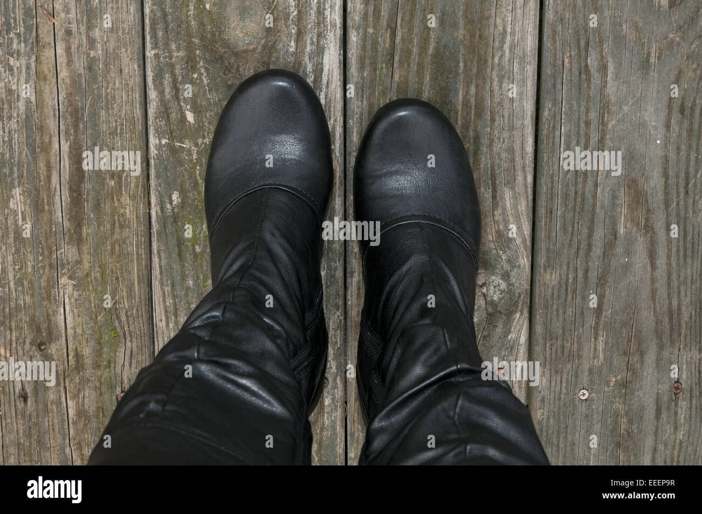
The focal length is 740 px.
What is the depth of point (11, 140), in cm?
61.6
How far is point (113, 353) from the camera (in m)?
0.65
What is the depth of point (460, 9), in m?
0.59
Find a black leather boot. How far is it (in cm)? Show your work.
Location: (247, 303)
Endpoints: (205, 463), (301, 79)
Span in pixels = sqrt((301 - 205)^2 + (463 - 79)^2) = 396 px
Actual span ≈ 27.0 cm
Distance = focal length * actual span / span in pixels = 740 * 27.0 / 396 = 50.5 cm
